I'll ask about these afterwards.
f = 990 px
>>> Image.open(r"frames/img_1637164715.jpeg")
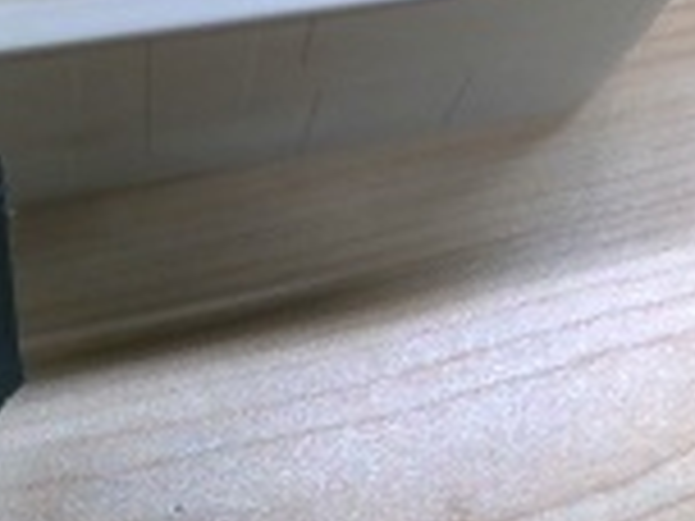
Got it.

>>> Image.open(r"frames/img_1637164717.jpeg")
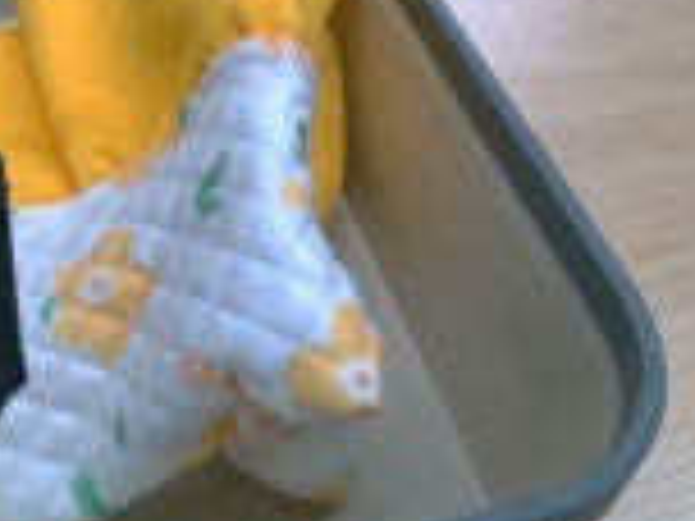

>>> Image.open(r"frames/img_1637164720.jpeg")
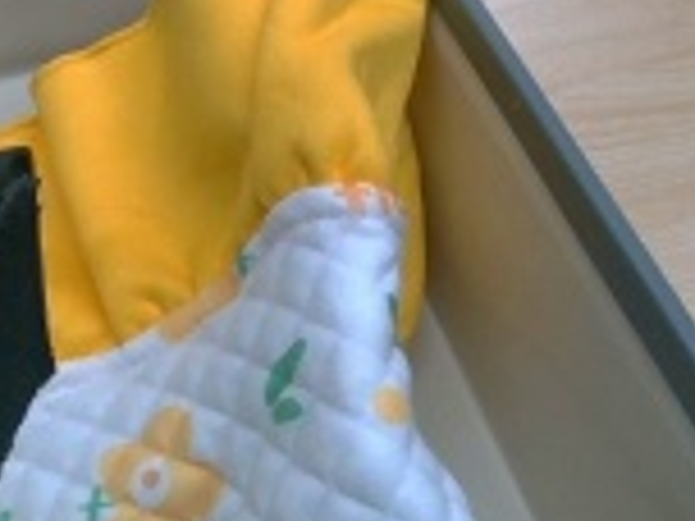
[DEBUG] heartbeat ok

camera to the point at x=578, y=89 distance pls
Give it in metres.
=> Approximately 0.33 metres.
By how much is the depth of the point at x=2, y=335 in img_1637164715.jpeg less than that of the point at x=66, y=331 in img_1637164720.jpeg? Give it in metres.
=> 0.13 metres.
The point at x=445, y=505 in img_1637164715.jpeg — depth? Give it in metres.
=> Approximately 0.14 metres.
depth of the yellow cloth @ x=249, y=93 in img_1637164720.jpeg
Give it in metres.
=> Approximately 0.20 metres.
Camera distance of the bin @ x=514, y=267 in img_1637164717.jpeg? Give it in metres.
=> Approximately 0.23 metres.
